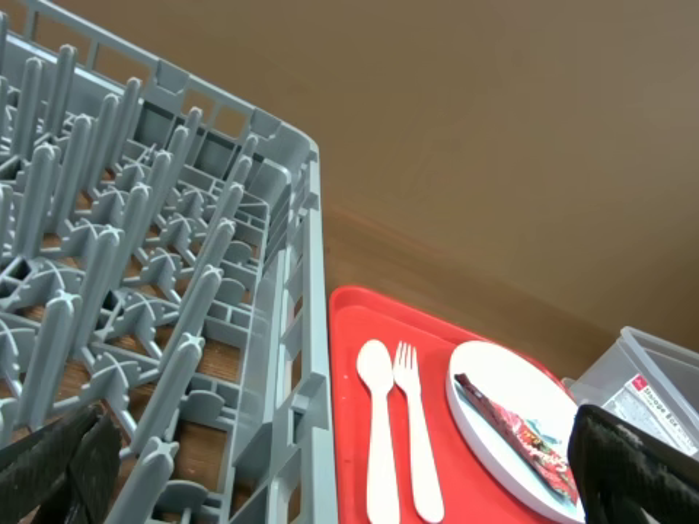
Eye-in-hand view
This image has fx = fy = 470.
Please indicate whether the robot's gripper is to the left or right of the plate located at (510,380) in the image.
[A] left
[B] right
A
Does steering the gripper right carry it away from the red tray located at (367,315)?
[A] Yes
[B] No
B
